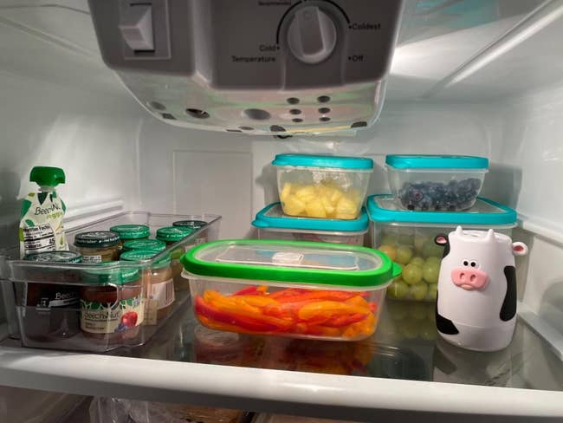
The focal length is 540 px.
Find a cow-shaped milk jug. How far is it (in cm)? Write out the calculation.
Location: (477, 289)
Opposite edges: (476, 350), (479, 231)
Apparent size = √((479 - 476)² + (350 - 231)²) = 119 px
Actual size ≈ 11.8 cm
Distance from the camera = focal length × actual size / apparent size = 540 × 11.8 / 119 = 53.5 cm
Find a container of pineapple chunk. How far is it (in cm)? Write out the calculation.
Location: (322, 185)
Opposite edges: (277, 183), (366, 187)
Apparent size = √((366 - 277)² + (187 - 183)²) = 89 px
Actual size ≈ 11.7 cm
Distance from the camera = focal length × actual size / apparent size = 540 × 11.7 / 89 = 71.0 cm
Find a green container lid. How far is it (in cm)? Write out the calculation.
Location: (292, 263)
Opposite edges: (183, 257), (399, 269)
Apparent size = √((399 - 183)² + (269 - 257)²) = 216 px
Actual size ≈ 22.4 cm
Distance from the camera = focal length × actual size / apparent size = 540 × 22.4 / 216 = 56.0 cm
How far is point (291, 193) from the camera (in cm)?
72.6
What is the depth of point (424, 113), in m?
0.773
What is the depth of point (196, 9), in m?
0.383
